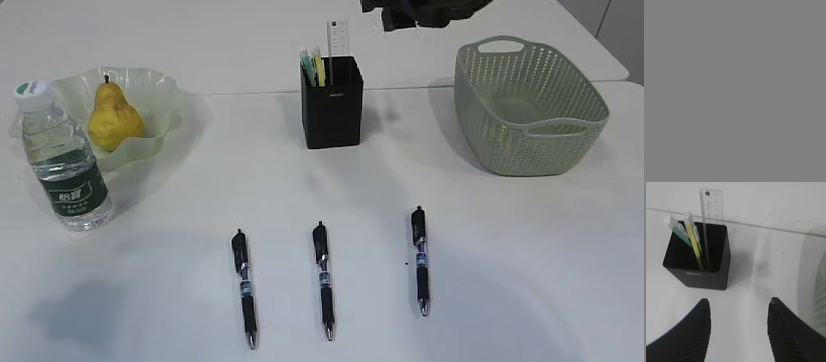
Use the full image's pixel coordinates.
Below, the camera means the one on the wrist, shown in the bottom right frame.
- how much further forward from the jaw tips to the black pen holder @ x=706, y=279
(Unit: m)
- 0.128 m or so.
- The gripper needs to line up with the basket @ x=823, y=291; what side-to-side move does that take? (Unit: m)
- Around 0.117 m to the right.
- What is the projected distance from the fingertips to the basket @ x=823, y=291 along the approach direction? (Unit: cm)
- Approximately 10.9 cm.
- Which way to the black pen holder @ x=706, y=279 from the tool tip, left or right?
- From what I can see, left.
